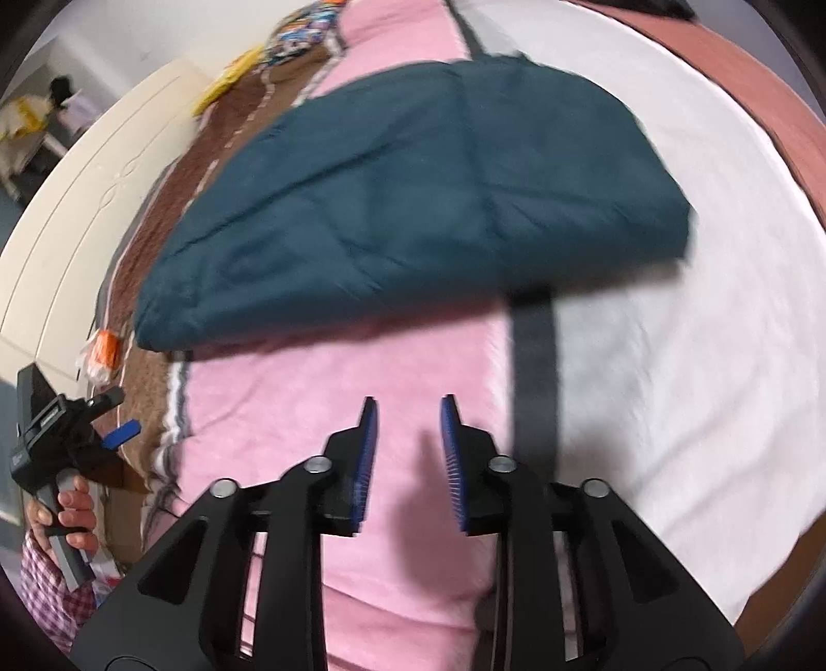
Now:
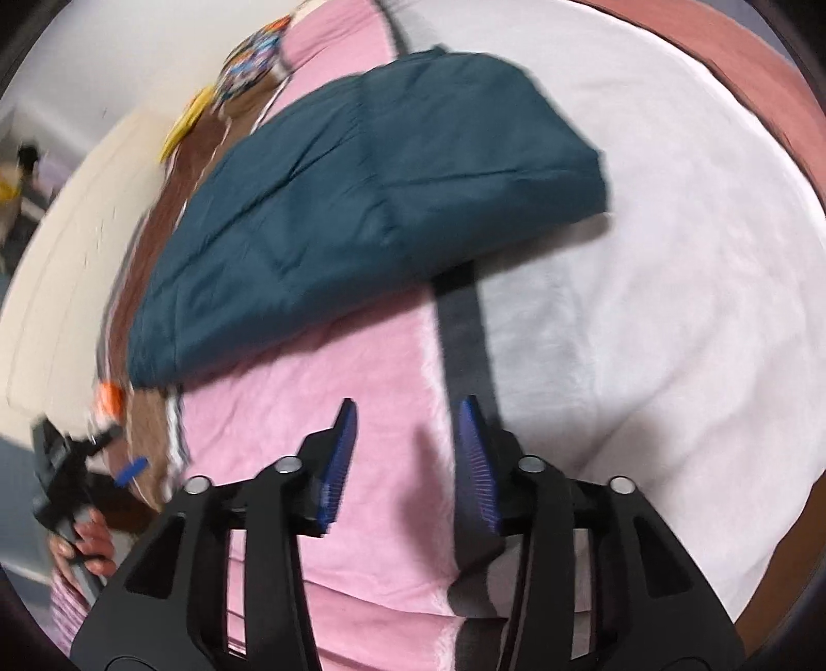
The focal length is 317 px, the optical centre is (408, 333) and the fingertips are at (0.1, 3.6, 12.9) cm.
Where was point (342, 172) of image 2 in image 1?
[437, 161]
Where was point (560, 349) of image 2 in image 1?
[626, 383]
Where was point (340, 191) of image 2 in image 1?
[435, 181]
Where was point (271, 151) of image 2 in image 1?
[344, 123]
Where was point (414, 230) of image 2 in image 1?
[517, 241]
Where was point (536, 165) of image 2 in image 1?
[638, 206]
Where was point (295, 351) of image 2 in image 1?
[340, 339]
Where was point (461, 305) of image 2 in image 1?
[537, 324]
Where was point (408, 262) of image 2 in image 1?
[502, 275]
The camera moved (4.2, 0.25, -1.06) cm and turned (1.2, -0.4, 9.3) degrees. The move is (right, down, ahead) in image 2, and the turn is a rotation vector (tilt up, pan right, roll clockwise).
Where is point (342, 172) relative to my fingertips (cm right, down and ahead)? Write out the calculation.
In image 1: (437, 161)
Lens distortion: too large to triangulate
Depth ≈ 16.8 cm
Right of the camera ≈ -3.9 cm
Down from the camera ≈ -9.6 cm
From the fingertips = (right, down, depth) − fingertips = (-3.9, -9.6, 16.8) − (0.1, 3.6, 12.9) = (-4.0, -13.2, 3.9) cm
Would the fingertips close on that exact spot? no
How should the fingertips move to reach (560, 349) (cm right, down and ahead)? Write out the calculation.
In image 1: (626, 383)
Lens distortion: too large to triangulate
Depth ≈ 14.7 cm
Right of the camera ≈ 7.8 cm
Down from the camera ≈ 0.8 cm
From the fingertips = (right, down, depth) − fingertips = (7.8, 0.8, 14.7) − (0.1, 3.6, 12.9) = (7.7, -2.8, 1.8) cm
Would the fingertips close on that exact spot? no
